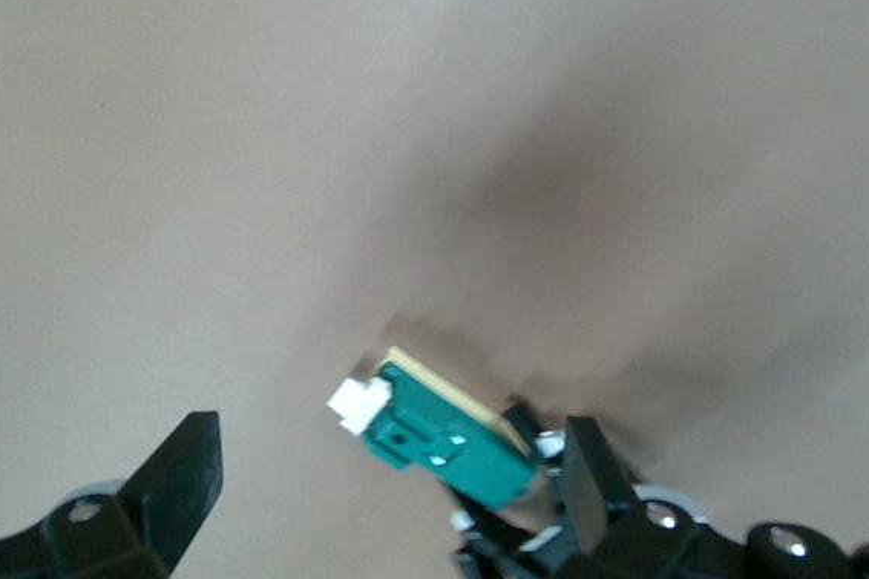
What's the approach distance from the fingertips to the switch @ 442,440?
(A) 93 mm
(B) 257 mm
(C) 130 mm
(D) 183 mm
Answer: D
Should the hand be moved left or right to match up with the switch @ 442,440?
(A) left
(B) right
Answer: B
